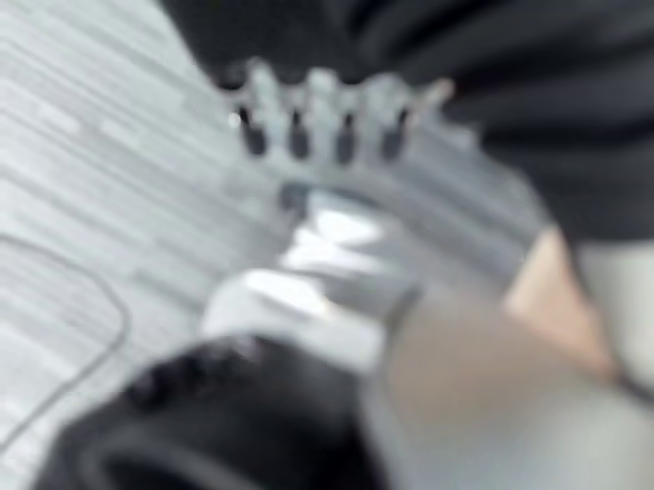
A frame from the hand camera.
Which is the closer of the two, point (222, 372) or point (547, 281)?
point (222, 372)

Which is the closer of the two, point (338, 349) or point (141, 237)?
point (338, 349)

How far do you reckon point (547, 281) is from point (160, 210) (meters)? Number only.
0.724

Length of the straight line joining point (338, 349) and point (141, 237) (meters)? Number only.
0.595

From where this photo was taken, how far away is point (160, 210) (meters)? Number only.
0.598

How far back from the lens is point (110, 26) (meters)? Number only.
0.597

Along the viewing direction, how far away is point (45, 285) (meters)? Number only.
0.589

